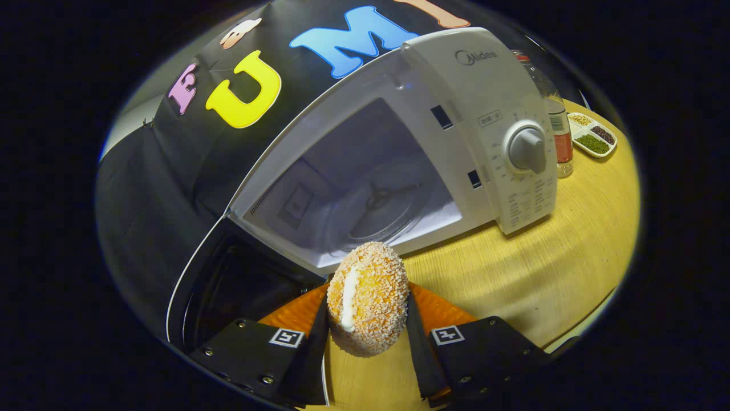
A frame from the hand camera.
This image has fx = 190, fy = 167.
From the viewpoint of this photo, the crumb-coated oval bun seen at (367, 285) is 10.5 cm away.
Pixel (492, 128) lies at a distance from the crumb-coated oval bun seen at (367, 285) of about 14.4 cm.
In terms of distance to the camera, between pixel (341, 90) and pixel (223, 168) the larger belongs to pixel (223, 168).
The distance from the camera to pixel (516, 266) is 14.2 cm.
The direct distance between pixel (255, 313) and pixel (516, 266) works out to 33.1 cm.
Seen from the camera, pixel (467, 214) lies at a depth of 19.1 cm.
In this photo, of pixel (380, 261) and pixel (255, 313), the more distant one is pixel (255, 313).
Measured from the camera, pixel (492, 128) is 9.0 cm away.
